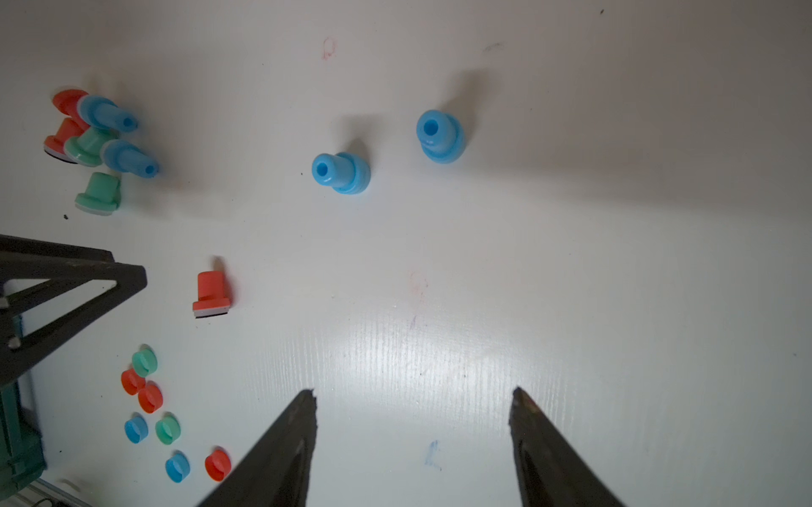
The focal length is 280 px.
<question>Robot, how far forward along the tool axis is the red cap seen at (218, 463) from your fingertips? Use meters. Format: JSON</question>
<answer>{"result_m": 0.10}</answer>
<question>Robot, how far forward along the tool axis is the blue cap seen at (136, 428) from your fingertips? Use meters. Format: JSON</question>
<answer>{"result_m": 0.13}</answer>
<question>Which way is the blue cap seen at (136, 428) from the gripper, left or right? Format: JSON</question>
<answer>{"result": "left"}</answer>
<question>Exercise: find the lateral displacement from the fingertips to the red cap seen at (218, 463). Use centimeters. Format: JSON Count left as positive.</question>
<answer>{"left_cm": 20}</answer>
